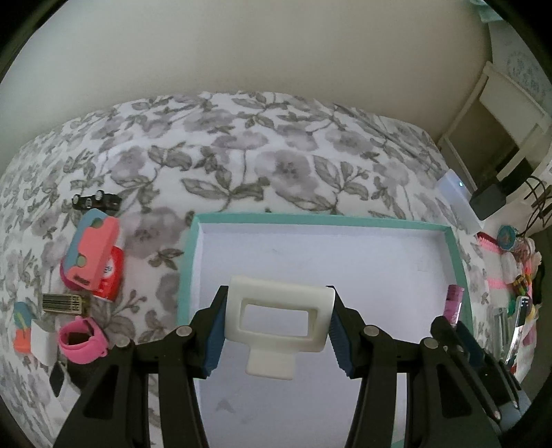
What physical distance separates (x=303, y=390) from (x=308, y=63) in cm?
48.1

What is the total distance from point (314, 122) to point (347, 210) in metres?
0.16

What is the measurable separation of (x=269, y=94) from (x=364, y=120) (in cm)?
17.5

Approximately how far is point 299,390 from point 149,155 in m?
0.31

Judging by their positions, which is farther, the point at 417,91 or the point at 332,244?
the point at 417,91

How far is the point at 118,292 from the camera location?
157mm

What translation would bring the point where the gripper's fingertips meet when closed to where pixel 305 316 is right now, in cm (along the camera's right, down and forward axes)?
(2.6, 3.2, 3.8)

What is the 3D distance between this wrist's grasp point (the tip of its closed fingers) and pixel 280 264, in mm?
57

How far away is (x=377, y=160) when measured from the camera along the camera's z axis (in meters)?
0.27

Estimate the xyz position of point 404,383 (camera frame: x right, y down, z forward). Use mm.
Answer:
(129, 146, 144)

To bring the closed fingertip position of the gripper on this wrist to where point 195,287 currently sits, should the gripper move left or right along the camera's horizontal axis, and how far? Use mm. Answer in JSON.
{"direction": "left", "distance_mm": 66}

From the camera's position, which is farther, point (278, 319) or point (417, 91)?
point (417, 91)

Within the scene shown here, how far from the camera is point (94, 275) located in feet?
0.42

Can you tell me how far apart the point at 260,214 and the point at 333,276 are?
0.09 metres

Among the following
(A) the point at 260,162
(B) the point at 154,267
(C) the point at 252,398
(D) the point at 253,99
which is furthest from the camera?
(D) the point at 253,99

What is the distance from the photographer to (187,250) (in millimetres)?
155

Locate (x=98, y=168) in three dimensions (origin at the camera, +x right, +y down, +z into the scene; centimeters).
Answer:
(-25.5, -9.9, 21.4)

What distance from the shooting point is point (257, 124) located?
271mm

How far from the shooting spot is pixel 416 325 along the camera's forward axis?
0.17m

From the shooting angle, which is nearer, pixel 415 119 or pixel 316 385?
pixel 316 385

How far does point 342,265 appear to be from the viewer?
0.630 feet

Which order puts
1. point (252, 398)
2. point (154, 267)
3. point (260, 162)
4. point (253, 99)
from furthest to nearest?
point (253, 99) > point (260, 162) > point (154, 267) > point (252, 398)

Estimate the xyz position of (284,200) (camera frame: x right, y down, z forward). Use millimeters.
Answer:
(9, -39, 219)

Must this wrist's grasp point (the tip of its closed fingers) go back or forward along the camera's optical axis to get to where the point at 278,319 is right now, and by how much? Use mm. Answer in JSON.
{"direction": "forward", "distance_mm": 35}

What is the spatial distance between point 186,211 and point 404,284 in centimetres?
23.9

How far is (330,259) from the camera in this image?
0.19 m

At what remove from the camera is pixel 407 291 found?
18.7cm
